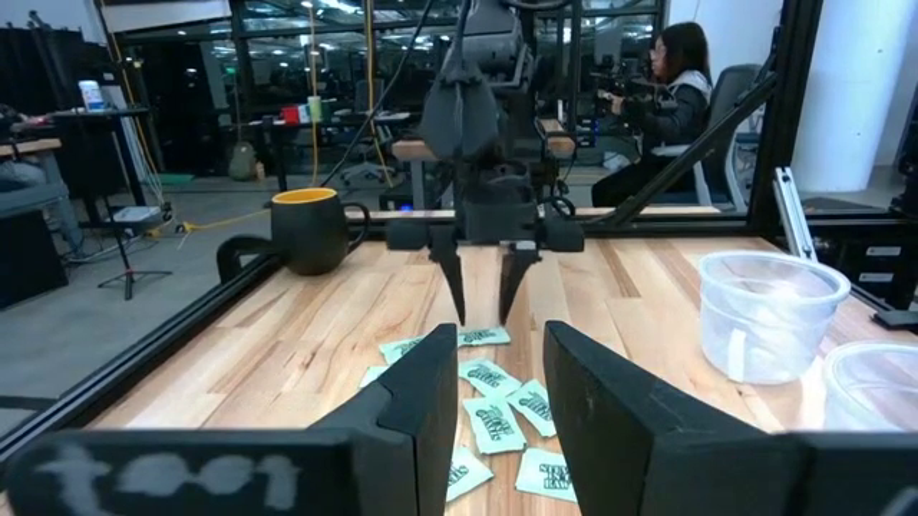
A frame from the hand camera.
Operator: If the gripper moves 20 inches in the direction it points, is it still short of the green-and-white packet @ (495,429), or not? True or false?
Robot: false
Operator: Horizontal and vertical move so the jaws point at the light green packet @ (469,473)? Give it in inches. A rough figure will do.
Robot: left: 0 inches, then down: 7 inches
Operator: From the fingertips, how far forward (along the gripper axis) is the light green packet @ (469,473)? Give it in inches. A rough figure will do.
Robot: ~6 inches
Operator: Should the arm shift up or down, in the image from its camera, to be aimed at the green-and-white packet @ (495,429)?
Robot: down
